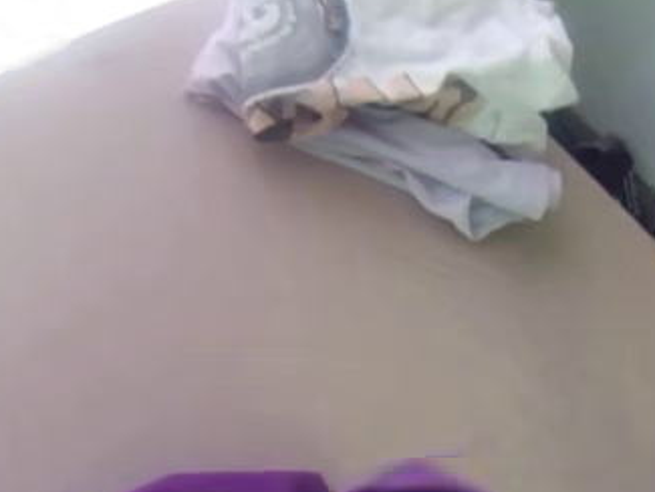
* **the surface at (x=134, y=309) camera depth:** 43.1 cm.
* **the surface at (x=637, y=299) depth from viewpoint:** 56.8 cm.
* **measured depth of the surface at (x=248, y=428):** 40.8 cm.
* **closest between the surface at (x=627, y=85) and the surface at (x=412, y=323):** The surface at (x=412, y=323).
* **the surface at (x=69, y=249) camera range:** 44.2 cm.
